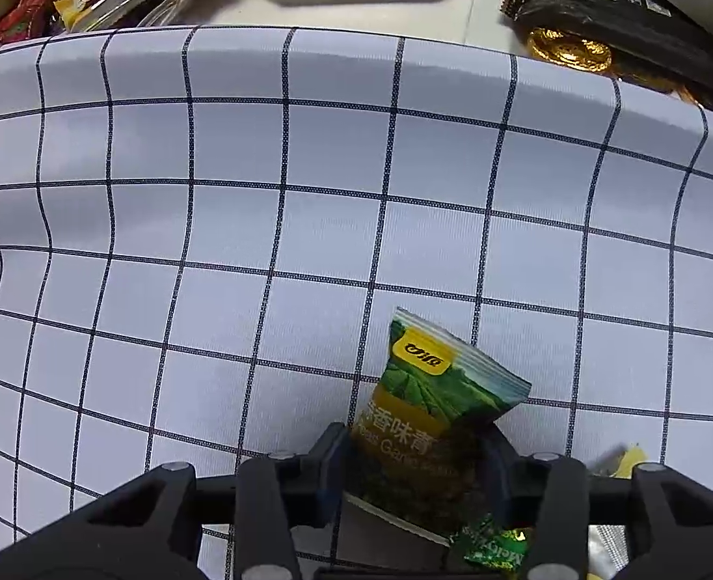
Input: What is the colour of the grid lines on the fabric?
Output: Black or very dark grey
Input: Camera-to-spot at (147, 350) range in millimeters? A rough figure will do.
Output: I'd estimate 187mm.
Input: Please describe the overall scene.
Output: The view looks down onto pale fabric with a dark grid pattern, where a packet rests between the jaws of a black gripper. Parts of other shiny wrappers are visible near the lower right. Beyond the edge of the fabric, further packaged items can be partly seen at the top.
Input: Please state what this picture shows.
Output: A black gripper is positioned around a small snack packet inside a space lined with white checked fabric.
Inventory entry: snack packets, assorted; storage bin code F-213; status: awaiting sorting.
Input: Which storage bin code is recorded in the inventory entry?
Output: The recorded storage bin code is F-213.
